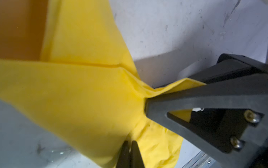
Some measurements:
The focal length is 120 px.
Between the blurred orange utensil at pixel x=2, y=16 and the spot at pixel x=172, y=34, the one that lies farther from the camera is the spot at pixel x=172, y=34.
From the camera's viewpoint, the closer of the spot at pixel x=174, y=150 and the spot at pixel x=235, y=150 is the spot at pixel x=235, y=150.
The camera depth at the spot at pixel x=227, y=5 is 10.6 centimetres.
Seen from the camera, the spot at pixel x=246, y=165 lies at a depth of 8.6 centimetres.
The camera sees the spot at pixel x=251, y=146 at a depth of 8.1 centimetres.
Taking depth into account, the blurred orange utensil at pixel x=2, y=16 and the spot at pixel x=235, y=150 are 14.2 centimetres apart.
From the lens, the spot at pixel x=242, y=10 is about 12.1 centimetres away.
distance from the spot at pixel x=227, y=5 to the spot at pixel x=172, y=34 is roughly 6.5 centimetres
